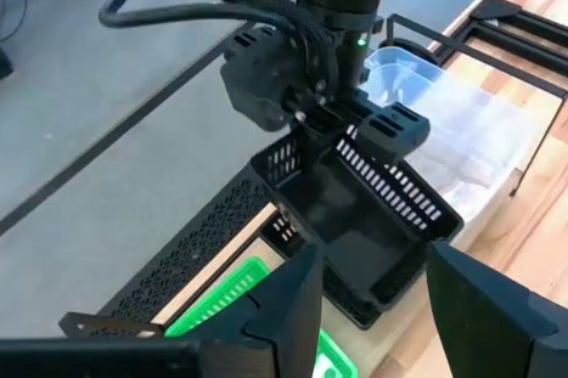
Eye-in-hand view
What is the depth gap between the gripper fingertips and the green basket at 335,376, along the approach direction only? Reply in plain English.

About 177 millimeters along the axis.

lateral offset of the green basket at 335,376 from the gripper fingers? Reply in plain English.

That's 13 millimeters left.

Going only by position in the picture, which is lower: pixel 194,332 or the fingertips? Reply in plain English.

In the picture, pixel 194,332 appears lower than the fingertips.

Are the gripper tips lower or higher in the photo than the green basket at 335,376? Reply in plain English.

In the photo, the gripper tips appear higher than the green basket at 335,376.

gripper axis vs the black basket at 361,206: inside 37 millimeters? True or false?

False.

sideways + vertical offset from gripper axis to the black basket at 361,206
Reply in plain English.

You'd move 12 millimeters right and 80 millimeters down.

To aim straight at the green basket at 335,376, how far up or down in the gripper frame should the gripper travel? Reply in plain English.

It's 219 millimeters down.

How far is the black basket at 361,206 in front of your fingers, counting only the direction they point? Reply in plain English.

Roughly 240 millimeters ahead of the tips.

